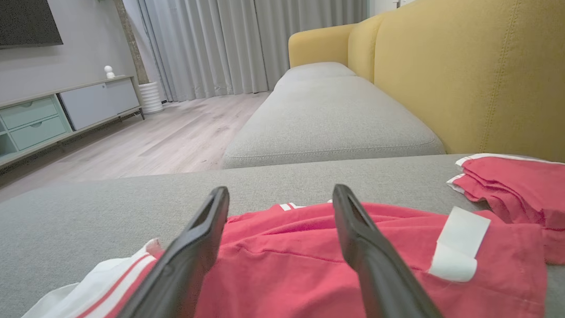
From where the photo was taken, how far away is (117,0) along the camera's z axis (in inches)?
112.37

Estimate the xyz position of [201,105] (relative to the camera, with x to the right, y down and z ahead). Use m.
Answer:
(-1.071, -0.702, 3.377)

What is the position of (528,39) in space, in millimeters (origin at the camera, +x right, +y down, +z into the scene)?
(422, -205, 438)

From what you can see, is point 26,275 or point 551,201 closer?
point 551,201

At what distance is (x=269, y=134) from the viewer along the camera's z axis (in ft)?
2.263

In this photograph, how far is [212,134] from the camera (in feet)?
6.750

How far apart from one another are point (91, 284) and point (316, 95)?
953 millimetres

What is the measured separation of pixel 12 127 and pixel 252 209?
88.34 inches

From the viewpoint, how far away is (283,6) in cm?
334.1

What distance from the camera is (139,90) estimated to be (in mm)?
2939

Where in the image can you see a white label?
(459, 246)

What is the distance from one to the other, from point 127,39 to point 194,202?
3.494 metres

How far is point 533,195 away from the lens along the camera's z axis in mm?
232

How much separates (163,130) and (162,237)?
2359mm

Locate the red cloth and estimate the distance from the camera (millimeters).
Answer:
(308, 272), 180 millimeters

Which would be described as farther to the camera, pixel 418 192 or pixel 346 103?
pixel 346 103

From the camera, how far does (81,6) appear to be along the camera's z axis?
2.637 m

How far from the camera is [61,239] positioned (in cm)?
31.2

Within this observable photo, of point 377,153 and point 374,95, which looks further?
point 374,95
